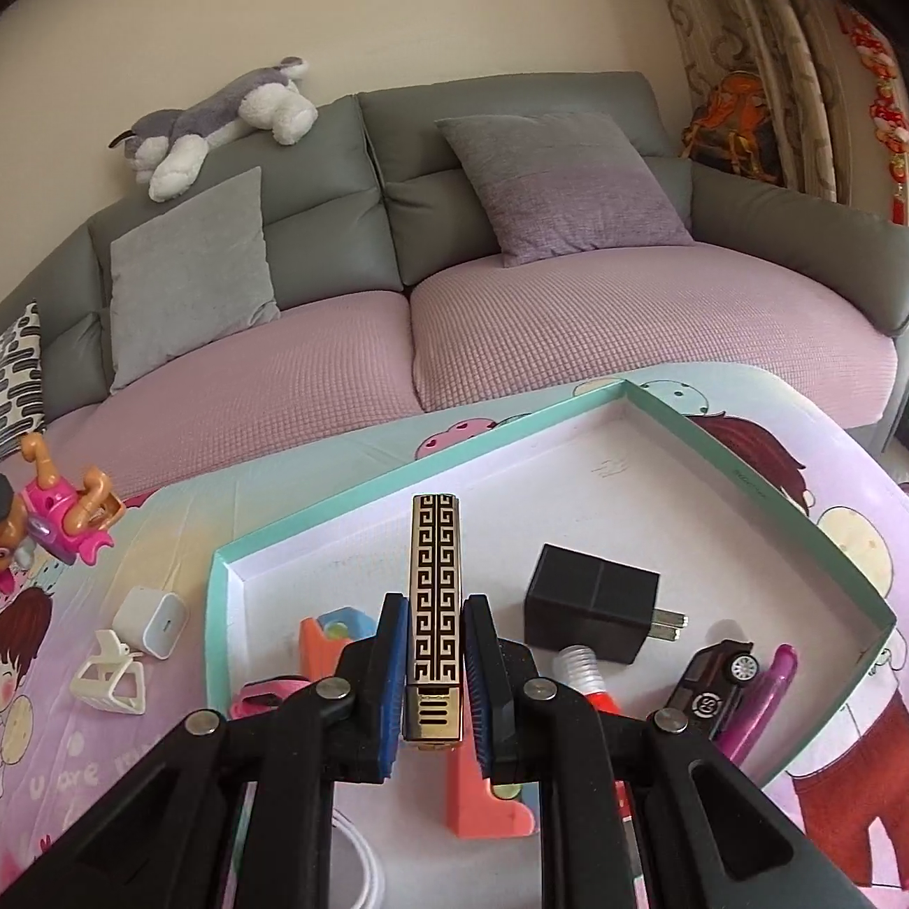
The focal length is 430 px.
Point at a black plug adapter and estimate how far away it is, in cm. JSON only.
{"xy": [590, 608], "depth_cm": 14.6}
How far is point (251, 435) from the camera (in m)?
0.419
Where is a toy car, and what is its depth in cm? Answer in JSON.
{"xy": [712, 678], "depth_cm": 12.0}
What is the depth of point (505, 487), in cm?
25.7
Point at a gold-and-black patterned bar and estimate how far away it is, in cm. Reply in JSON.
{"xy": [437, 595], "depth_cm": 11.2}
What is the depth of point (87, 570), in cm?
29.6
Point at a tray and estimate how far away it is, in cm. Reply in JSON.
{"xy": [772, 531], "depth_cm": 17.5}
